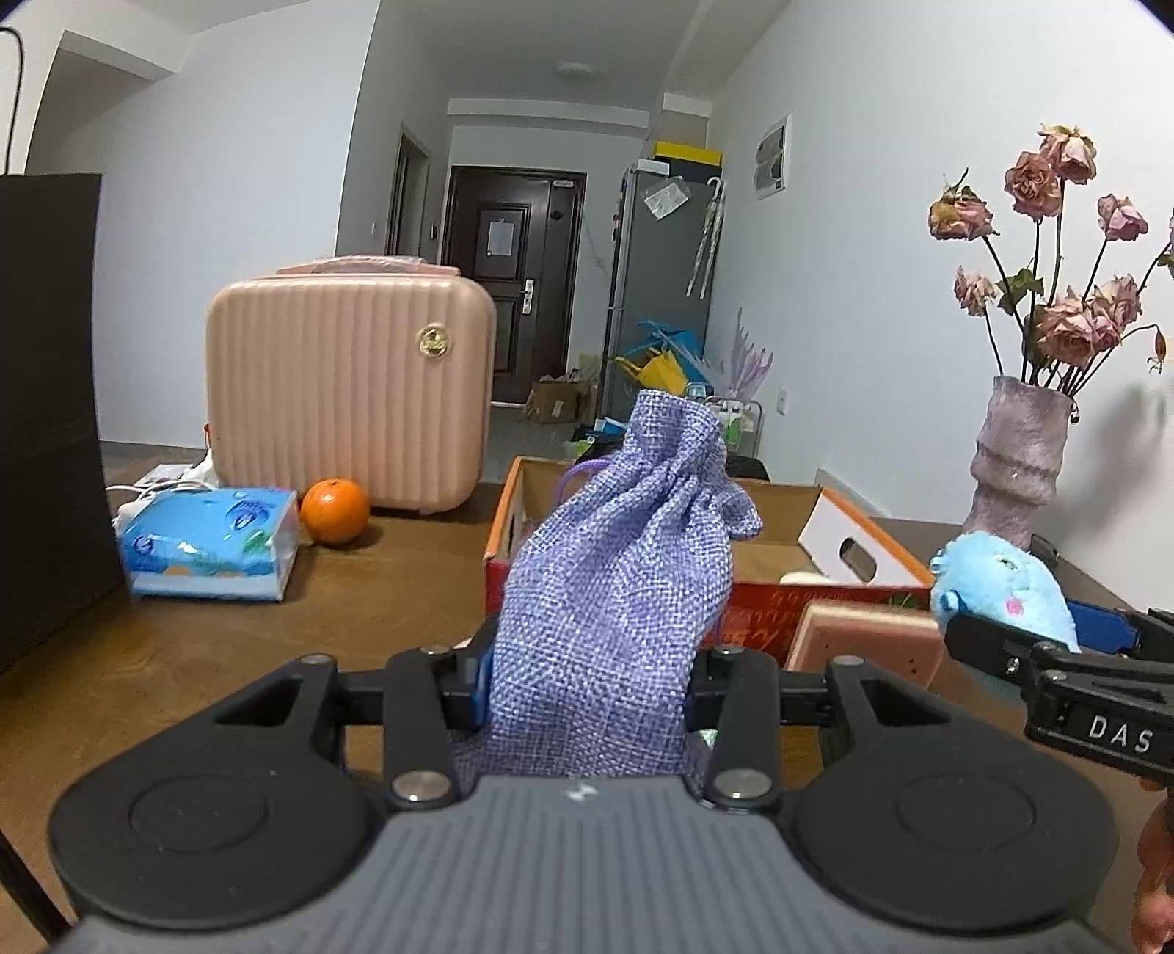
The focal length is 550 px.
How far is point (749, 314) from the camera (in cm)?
231.5
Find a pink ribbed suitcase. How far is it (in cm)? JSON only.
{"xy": [365, 379], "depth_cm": 48.1}
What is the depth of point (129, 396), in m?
2.451
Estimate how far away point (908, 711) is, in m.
0.078
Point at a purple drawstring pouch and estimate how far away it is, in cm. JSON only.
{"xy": [617, 591], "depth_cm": 12.1}
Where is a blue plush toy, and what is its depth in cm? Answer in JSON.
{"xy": [988, 577], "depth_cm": 16.5}
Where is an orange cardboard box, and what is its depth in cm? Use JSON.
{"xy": [813, 531], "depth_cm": 54.7}
